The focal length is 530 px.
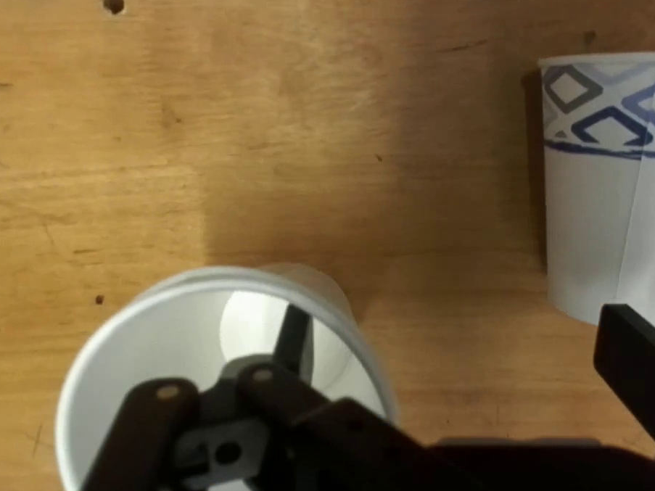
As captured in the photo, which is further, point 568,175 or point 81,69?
point 81,69

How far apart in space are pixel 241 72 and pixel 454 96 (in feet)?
0.306

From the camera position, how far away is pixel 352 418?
0.306ft

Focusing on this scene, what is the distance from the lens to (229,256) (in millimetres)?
251

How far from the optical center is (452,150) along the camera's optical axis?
0.231 meters

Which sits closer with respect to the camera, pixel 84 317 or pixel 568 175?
pixel 568 175

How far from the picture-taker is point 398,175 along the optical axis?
0.775 feet

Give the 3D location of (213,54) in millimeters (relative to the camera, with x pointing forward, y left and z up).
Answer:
(235, 49, 83)

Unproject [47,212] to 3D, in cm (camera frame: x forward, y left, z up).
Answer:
(25.6, 13.0, 1.6)

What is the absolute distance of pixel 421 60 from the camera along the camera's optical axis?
0.226 meters

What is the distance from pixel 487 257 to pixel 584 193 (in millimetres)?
63

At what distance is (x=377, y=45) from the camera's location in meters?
0.227

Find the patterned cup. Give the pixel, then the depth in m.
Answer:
(616, 224), 0.178 m

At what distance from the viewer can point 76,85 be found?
0.243 m

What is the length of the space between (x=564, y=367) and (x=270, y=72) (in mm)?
190

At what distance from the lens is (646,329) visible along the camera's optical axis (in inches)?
5.25

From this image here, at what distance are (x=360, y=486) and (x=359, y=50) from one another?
19.1cm

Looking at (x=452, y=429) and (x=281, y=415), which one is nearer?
(x=281, y=415)
